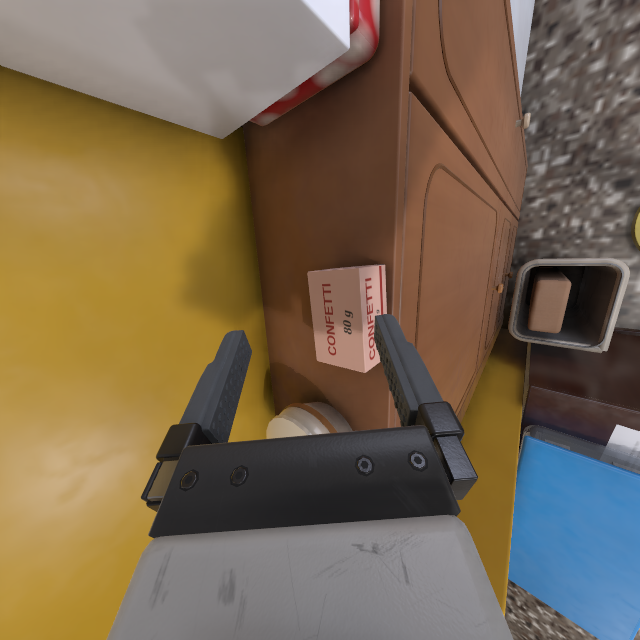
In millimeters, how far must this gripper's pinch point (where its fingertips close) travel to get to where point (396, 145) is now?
128

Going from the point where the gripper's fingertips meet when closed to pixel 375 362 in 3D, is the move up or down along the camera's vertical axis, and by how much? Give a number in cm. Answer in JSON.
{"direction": "down", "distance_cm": 2.2}

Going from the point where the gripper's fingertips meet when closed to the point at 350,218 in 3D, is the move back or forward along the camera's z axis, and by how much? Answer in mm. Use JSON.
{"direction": "forward", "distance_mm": 48}

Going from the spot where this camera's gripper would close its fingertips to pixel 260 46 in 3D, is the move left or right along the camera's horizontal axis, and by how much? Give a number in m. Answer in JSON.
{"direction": "left", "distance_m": 0.023}

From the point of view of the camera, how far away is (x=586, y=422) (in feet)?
1.835

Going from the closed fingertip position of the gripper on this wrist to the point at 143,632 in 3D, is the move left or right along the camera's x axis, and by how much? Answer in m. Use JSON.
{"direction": "left", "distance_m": 0.025}

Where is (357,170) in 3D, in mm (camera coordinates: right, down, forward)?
(26, -105, 166)

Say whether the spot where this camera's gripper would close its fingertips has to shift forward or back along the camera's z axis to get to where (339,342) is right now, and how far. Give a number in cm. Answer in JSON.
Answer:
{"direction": "forward", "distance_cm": 3.8}

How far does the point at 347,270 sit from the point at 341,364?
2.64 inches

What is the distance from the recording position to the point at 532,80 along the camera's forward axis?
0.987 metres

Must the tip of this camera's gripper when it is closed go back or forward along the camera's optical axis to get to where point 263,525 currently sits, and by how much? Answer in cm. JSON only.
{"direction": "back", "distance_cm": 7.9}

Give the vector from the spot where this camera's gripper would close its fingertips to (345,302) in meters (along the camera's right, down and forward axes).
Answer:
(0.022, -0.019, 0.026)

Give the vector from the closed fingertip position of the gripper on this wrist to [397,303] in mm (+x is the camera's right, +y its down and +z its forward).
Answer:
(63, -20, 47)

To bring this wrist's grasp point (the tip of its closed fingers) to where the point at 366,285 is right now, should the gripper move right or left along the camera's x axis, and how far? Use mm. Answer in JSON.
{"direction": "right", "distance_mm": 35}

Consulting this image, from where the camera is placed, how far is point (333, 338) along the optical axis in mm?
171

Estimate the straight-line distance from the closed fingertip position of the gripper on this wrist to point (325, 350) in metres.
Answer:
0.052

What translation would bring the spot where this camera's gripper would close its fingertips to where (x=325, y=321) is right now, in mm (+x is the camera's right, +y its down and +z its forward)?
(9, -7, 42)

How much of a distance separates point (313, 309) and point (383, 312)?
0.051 m

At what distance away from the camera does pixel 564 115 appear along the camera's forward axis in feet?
3.127
